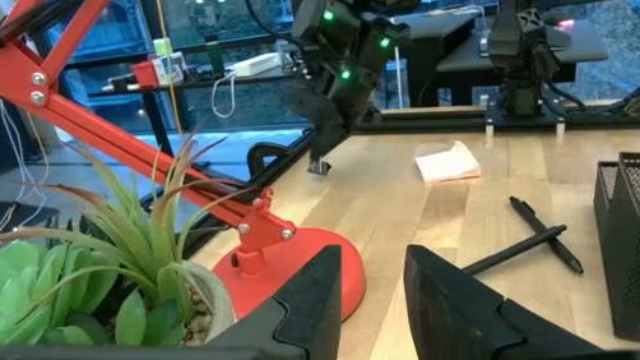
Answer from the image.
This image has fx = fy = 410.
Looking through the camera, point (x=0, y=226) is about 9.9 feet away.
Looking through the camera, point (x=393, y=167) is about 2.1 feet away.
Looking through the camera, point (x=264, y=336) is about 0.2 feet away.
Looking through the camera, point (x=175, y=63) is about 8.6 feet away.
